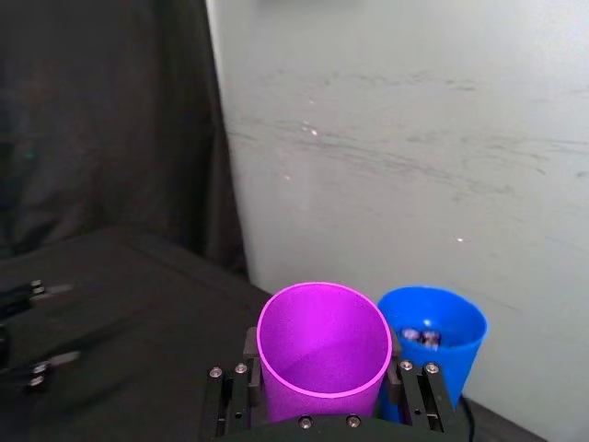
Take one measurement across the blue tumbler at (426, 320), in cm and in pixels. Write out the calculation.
Actual span: about 6.3 cm
Edge pixels: (395, 290), (472, 363)
Span in pixels = sqrt((472 - 395)^2 + (363 - 290)^2) = 106 px
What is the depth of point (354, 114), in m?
0.66
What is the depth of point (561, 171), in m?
0.47
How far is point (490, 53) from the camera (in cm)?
48.5
